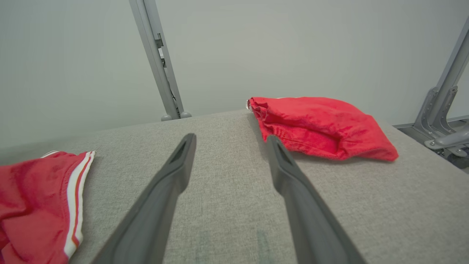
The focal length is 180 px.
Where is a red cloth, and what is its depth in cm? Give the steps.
Position in the image: (321, 127)
Endpoints: (259, 126), (381, 130)
Apparent span = sqrt((381 - 259)^2 + (130 - 126)^2) = 122 px
True span ≈ 14.9 cm
Depth = focal length * true span / apparent span = 180 * 14.9 / 122 = 22.0 cm
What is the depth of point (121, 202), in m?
0.185
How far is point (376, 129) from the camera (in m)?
0.214
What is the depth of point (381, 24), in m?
0.536
